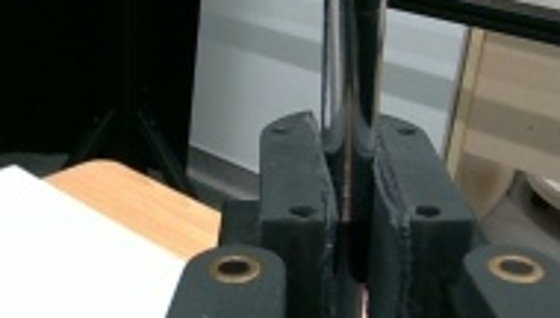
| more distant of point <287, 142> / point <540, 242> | point <540, 242> |
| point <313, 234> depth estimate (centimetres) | 8 |
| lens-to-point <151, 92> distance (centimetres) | 162 |
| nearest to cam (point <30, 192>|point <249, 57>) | point <30, 192> |
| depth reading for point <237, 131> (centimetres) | 182 |
